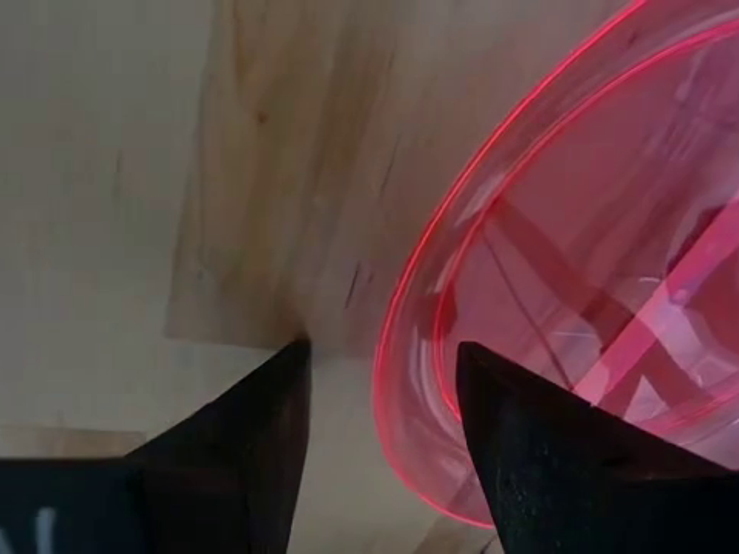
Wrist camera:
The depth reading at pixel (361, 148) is 87 mm.
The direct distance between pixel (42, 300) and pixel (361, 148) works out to 63 mm.
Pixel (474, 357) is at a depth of 96 mm.
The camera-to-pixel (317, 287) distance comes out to 100 mm.
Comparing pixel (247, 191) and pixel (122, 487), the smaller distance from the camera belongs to pixel (122, 487).
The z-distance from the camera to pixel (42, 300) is 87 mm.
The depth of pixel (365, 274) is 101 mm.
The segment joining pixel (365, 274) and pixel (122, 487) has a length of 71 mm.
